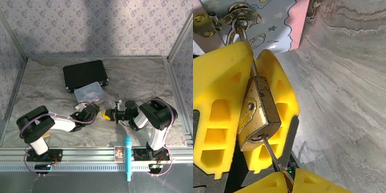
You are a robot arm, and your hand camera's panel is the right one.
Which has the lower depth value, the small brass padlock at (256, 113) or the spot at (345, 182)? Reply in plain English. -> Of the small brass padlock at (256, 113) and the spot at (345, 182), the shallower in depth is the small brass padlock at (256, 113).
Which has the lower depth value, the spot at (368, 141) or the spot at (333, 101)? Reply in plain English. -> Of the spot at (368, 141) and the spot at (333, 101), the shallower in depth is the spot at (368, 141).
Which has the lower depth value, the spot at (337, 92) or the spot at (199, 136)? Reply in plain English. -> Of the spot at (337, 92) and the spot at (199, 136), the shallower in depth is the spot at (199, 136).
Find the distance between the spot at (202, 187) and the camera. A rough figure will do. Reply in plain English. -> The estimated depth of the spot at (202, 187) from the camera is 0.10 m.
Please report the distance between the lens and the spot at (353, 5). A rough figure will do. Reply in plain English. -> Relative to the camera, the spot at (353, 5) sits at a depth of 0.10 m.
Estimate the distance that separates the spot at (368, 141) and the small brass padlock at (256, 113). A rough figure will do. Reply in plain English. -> Going straight from the spot at (368, 141) to the small brass padlock at (256, 113) covers 0.07 m.
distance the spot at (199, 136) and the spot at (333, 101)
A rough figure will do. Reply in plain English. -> The actual distance between the spot at (199, 136) and the spot at (333, 101) is close to 0.10 m.
